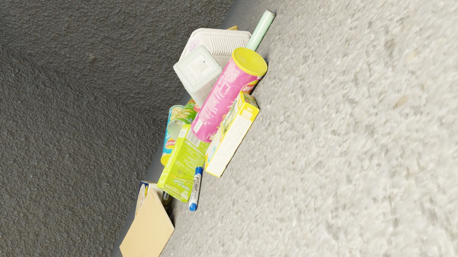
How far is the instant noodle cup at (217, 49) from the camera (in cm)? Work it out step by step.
Edge pixels: (178, 61), (251, 34)
Physical span parallel to the image plane ≈ 19.5 cm
Apparent span = √((251 - 178)² + (61 - 34)²) = 78 px
Focal length ≈ 380 px
Depth = focal length × physical span / apparent span = 380 × 19.5 / 78 = 95.0 cm
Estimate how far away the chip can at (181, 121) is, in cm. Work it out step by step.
Edge pixels: (196, 104), (169, 135)
Physical span parallel to the image plane ≈ 12.6 cm
Apparent span = √((196 - 169)² + (135 - 104)²) = 41 px
Depth = focal length × physical span / apparent span = 380 × 12.6 / 41 = 116.8 cm
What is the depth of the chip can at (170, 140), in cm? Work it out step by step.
Edge pixels: (177, 104), (163, 165)
Physical span parallel to the image plane ≈ 19.7 cm
Apparent span = √((177 - 163)² + (165 - 104)²) = 63 px
Depth = focal length × physical span / apparent span = 380 × 19.7 / 63 = 118.8 cm
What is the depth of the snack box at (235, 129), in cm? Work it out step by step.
Edge pixels: (253, 96), (207, 172)
Physical span parallel to the image plane ≈ 15.6 cm
Apparent span = √((253 - 207)² + (172 - 96)²) = 89 px
Depth = focal length × physical span / apparent span = 380 × 15.6 / 89 = 66.6 cm
